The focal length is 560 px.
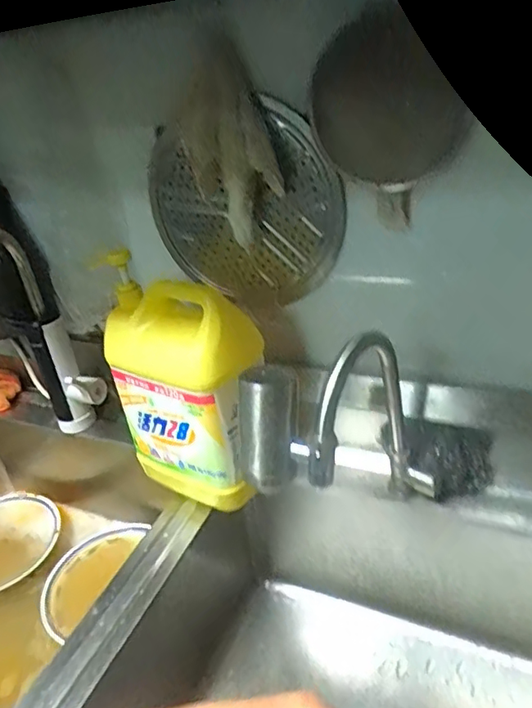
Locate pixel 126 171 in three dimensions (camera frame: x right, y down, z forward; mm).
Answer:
(-201, -264, 806)

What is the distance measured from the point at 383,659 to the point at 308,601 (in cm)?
13.2

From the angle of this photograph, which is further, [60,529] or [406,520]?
[60,529]

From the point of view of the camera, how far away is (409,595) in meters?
0.787

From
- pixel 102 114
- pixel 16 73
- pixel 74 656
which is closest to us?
pixel 16 73

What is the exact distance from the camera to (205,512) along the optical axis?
2.405ft

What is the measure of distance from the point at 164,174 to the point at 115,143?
11.9 centimetres

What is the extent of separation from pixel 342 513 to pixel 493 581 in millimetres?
209

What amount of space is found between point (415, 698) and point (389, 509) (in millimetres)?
261

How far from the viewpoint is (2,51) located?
423mm

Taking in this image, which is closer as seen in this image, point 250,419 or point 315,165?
point 250,419

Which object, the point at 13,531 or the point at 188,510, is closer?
the point at 188,510

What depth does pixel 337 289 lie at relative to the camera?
2.332 ft

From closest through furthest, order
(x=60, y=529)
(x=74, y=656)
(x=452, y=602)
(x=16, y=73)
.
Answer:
(x=16, y=73)
(x=74, y=656)
(x=452, y=602)
(x=60, y=529)

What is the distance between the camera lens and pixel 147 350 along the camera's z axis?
65.9 cm

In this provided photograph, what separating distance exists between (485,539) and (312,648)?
0.317 meters

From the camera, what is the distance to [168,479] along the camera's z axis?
2.527ft

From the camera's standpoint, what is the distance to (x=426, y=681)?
2.488 feet

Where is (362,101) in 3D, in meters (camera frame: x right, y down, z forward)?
(0.103, -0.268, 0.592)

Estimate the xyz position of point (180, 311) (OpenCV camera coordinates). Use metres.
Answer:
(-0.095, -0.047, 0.619)

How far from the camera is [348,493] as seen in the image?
757 millimetres

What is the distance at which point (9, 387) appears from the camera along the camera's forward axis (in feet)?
3.353

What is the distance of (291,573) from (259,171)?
0.599 meters
